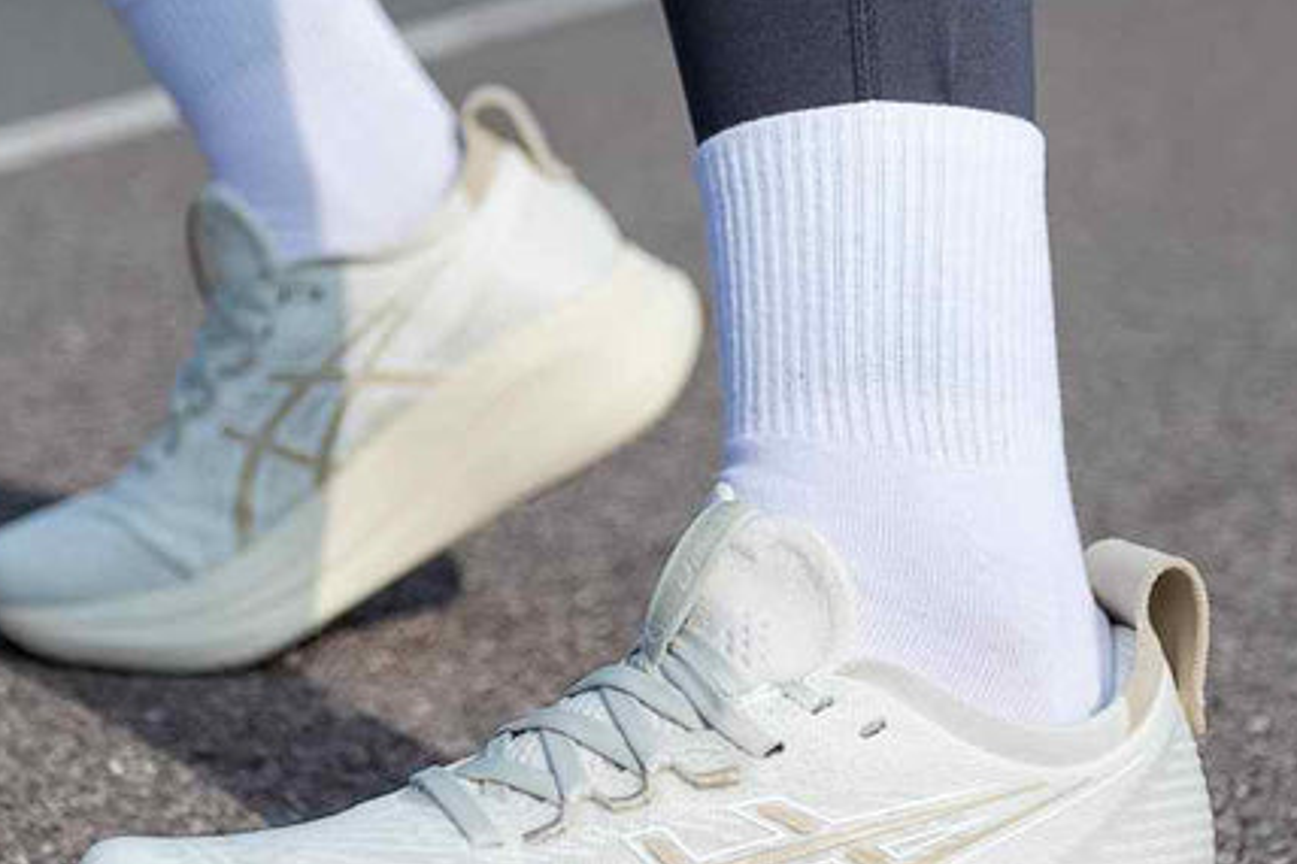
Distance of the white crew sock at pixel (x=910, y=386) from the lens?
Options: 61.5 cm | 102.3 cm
102.3 cm

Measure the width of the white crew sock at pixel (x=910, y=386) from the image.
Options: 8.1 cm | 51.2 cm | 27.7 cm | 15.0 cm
8.1 cm

